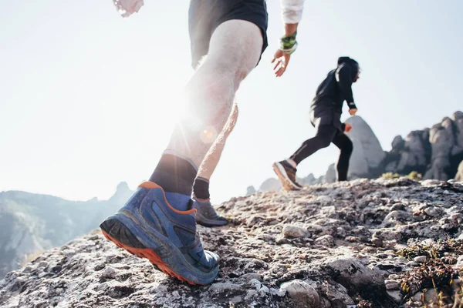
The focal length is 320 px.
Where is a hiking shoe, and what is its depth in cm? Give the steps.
Pixel: (161, 236)
Edges: (124, 206), (215, 276)
Apparent size = √((215 - 124)² + (276 - 206)²) = 115 px
Actual size ≈ 25.1 cm
Distance from the camera = focal length · actual size / apparent size = 320 · 25.1 / 115 = 69.8 cm
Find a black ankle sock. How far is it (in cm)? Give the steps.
Pixel: (174, 175)
Edges: (156, 166), (192, 183)
Apparent size = √((192 - 156)² + (183 - 166)²) = 40 px
Actual size ≈ 9.3 cm
Distance from the camera = focal length · actual size / apparent size = 320 · 9.3 / 40 = 74.4 cm
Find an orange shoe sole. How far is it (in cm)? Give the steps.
Pixel: (150, 258)
Edges: (101, 231), (204, 285)
Apparent size = √((204 - 101)² + (285 - 231)²) = 116 px
Actual size ≈ 24.7 cm
Distance from the camera = focal length · actual size / apparent size = 320 · 24.7 / 116 = 68.1 cm
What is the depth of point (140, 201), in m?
0.694
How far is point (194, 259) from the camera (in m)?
0.742
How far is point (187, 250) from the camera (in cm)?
73.3
